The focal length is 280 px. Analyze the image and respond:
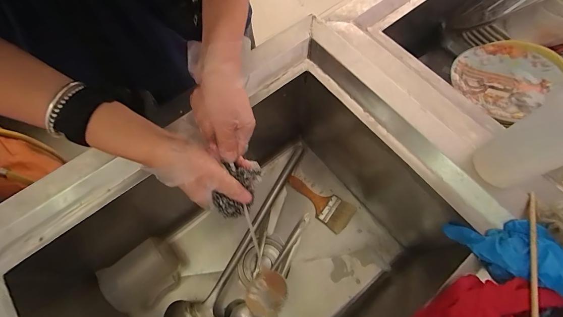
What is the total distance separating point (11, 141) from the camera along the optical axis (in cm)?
82.3

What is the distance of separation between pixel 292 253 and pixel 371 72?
396mm

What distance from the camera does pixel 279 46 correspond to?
48.3 centimetres

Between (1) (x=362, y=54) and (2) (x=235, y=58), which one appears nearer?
(2) (x=235, y=58)

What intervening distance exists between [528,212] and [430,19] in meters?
0.59

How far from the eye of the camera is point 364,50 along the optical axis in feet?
1.61

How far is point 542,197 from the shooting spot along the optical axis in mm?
385

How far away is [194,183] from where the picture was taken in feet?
0.94

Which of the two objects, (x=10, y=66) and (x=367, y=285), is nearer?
(x=10, y=66)

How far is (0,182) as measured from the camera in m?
0.75

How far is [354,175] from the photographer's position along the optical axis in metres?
0.64

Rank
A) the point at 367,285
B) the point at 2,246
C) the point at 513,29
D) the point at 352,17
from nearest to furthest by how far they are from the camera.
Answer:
the point at 2,246 < the point at 352,17 < the point at 367,285 < the point at 513,29

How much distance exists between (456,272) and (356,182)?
29.6cm

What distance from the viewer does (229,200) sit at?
311 millimetres

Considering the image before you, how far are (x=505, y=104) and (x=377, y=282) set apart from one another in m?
0.44

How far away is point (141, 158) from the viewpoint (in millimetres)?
285

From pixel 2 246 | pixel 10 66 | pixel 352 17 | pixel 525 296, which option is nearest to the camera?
pixel 10 66

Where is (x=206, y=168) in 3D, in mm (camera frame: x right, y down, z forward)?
(-77, 11, 288)

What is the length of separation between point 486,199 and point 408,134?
13.9cm

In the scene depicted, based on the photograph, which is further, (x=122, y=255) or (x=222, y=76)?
(x=122, y=255)

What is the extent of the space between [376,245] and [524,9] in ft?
2.12

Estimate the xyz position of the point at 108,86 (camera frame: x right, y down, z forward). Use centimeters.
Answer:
(-22.8, -9.5, 37.1)

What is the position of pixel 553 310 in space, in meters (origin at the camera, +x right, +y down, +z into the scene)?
(0.308, 0.172, 0.319)
